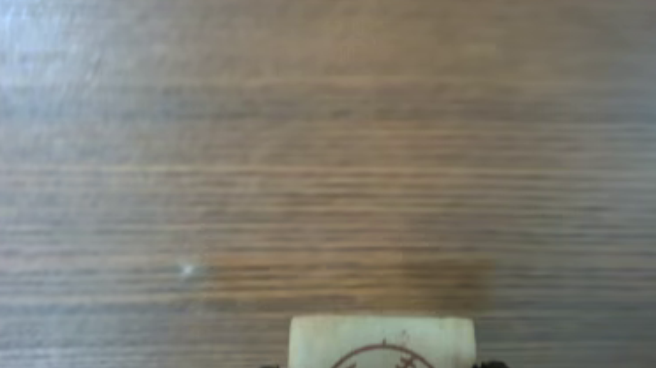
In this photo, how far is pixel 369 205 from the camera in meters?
0.161

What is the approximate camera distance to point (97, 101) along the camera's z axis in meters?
0.155

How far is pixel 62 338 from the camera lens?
17.3 cm

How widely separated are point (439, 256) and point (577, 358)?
0.058 m

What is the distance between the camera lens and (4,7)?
0.150 metres

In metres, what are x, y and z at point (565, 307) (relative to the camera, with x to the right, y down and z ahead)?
(0.073, 0.038, 0.169)

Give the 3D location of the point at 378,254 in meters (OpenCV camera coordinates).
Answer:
(0.015, 0.020, 0.165)

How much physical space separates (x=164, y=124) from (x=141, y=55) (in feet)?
0.060

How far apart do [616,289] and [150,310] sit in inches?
5.49

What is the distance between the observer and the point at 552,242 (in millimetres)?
163

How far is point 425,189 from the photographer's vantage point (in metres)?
0.160

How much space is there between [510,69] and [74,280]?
0.442 feet

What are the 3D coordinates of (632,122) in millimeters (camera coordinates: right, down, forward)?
(86, -18, 154)

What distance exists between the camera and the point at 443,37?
0.490 feet

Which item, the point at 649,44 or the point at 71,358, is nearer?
the point at 649,44

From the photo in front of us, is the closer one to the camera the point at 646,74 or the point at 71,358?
the point at 646,74

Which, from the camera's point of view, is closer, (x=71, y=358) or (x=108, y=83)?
(x=108, y=83)

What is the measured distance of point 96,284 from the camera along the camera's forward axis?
16.8 centimetres

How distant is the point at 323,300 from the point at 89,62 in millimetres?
90

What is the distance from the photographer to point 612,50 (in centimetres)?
14.9

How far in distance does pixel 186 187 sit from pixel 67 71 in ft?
0.136
